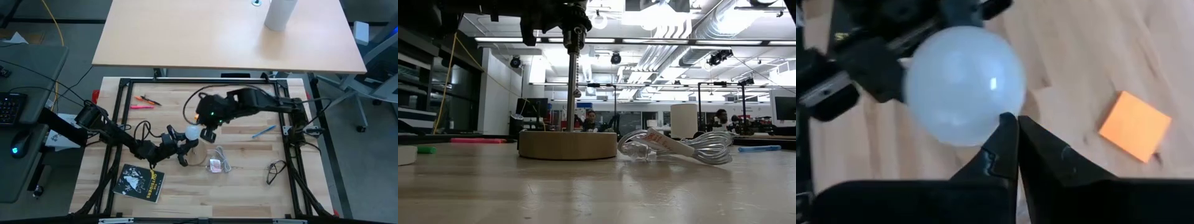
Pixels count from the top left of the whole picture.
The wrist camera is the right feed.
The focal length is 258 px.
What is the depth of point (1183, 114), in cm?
37.5
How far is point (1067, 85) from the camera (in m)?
0.40
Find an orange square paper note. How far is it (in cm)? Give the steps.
Location: (1134, 126)
Opposite edges: (1120, 148), (1147, 104)
Size in the image = √((1147 − 1120)² + (148 − 104)²) = 52 px
Real size ≈ 7.7 cm
Distance = focal length × real size ÷ size in the image = 258 × 7.7 ÷ 52 = 38.2 cm
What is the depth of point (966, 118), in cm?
12.4
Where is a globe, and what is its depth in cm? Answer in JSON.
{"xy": [964, 85], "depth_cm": 12.3}
